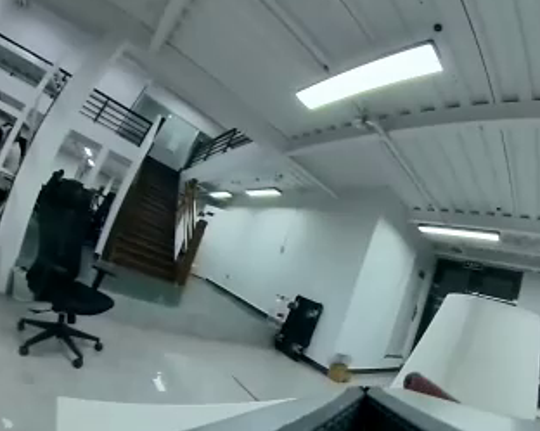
Which one is more distant from the lens: the spot at pixel (378, 151) or the spot at pixel (265, 205)? Answer: spot at pixel (265, 205)
Guess how far the spot at pixel (331, 269) is from the lens. [meters] Leave out the unit. Answer: 3.65
Does the camera see the spot at pixel (279, 232) at a greater distance than the spot at pixel (333, 130)? Return a boolean. Answer: true
What's the range from the camera to the spot at pixel (353, 239), in meters? Leave out the unit. Answer: 3.58
What is the direct line distance between the spot at pixel (331, 269) and the spot at pixel (353, 239), in meters? Leave out the unit. Answer: 0.54
Could you estimate how far the spot at pixel (130, 364) is from the camera, in meters? Leave out the unit. Answer: 1.93
